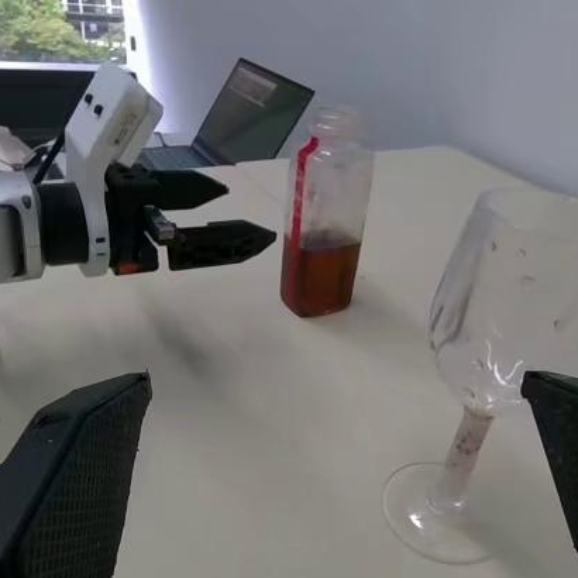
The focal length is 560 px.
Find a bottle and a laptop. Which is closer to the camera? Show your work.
Bottle: at (331, 175), depth: about 38.4 cm
Laptop: at (258, 106), depth: about 108.0 cm
Depths: 38.4 < 108.0
Closer: bottle
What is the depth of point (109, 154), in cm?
30.9
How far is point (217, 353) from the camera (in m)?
0.404
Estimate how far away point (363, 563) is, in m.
0.276
